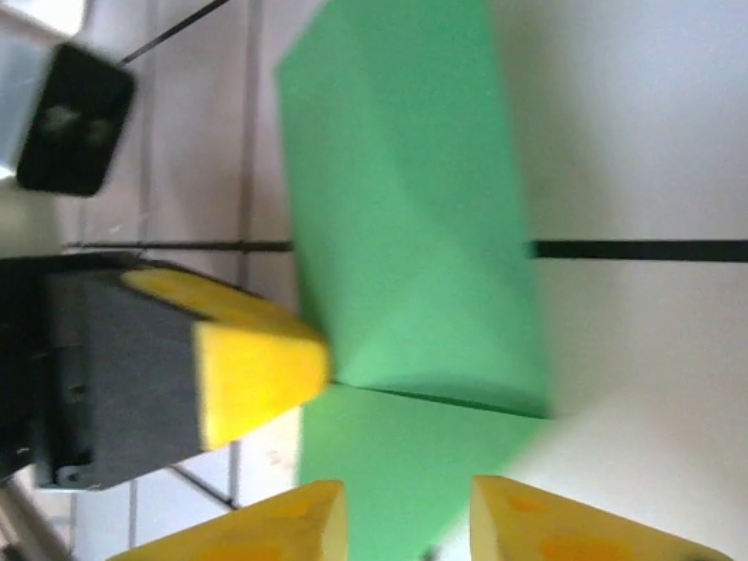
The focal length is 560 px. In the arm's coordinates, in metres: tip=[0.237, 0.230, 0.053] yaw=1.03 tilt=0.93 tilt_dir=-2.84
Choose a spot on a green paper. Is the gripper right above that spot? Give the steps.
Green paper: pixel (418, 287)
Where the gripper would land: (542, 468)
Error right in the picture ≈ -0.029 m
Error up in the picture ≈ 0.042 m
Picture right, in the arm's axes = (cos(yaw), sin(yaw)) = (cos(1.03), sin(1.03)) = (0.515, 0.857)
Picture up, in the arm's axes = (-sin(yaw), cos(yaw)) = (-0.857, 0.515)
Move = error right · picture right + error up · picture up = -0.029 · (0.515, 0.857) + 0.042 · (-0.857, 0.515) = (-0.051, -0.003) m
Goal = tip + move = (0.237, 0.230) + (-0.051, -0.003) = (0.186, 0.227) m
Distance to move = √((-0.051)² + (-0.003)²) = 0.051 m
Lined up (within 0.02 m)? 0.051 ≥ 0.02, so no
